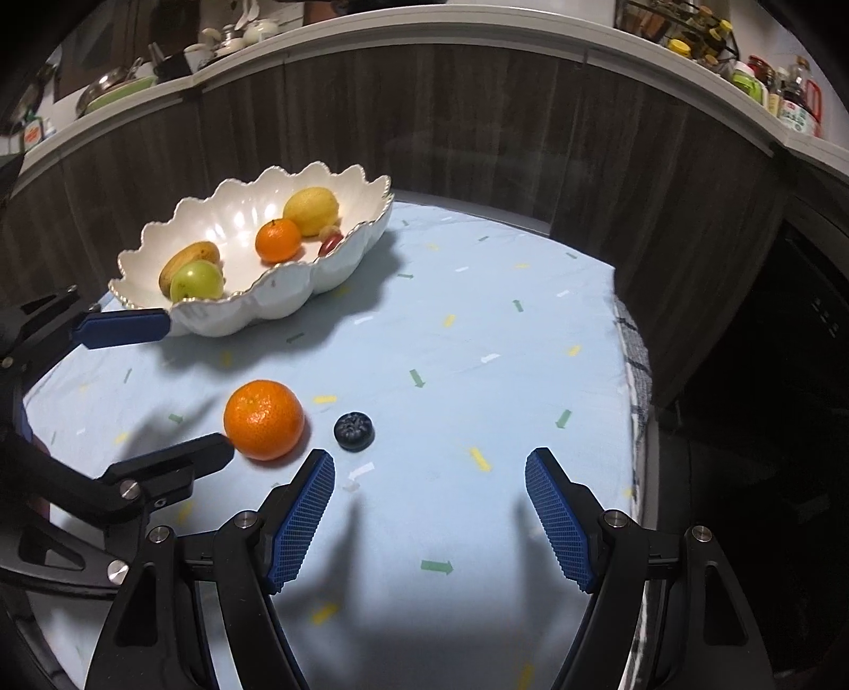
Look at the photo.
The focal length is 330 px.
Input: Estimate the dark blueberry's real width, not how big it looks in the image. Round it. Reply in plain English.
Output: Just about 0.02m.
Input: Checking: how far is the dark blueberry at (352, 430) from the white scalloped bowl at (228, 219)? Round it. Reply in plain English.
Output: Straight line: 0.33m.
